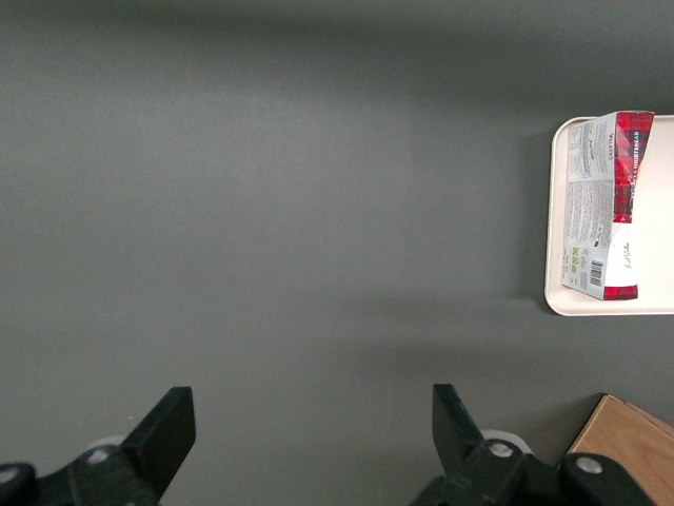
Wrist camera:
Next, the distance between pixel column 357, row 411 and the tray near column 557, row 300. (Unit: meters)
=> 0.32 m
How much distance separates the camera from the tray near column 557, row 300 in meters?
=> 0.56 m
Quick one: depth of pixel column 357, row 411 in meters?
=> 0.59 m
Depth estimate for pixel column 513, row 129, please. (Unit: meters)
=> 0.53 m
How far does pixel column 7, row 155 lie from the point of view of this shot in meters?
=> 0.55 m
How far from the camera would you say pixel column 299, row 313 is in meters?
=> 0.57 m
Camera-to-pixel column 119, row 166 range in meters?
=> 0.55 m
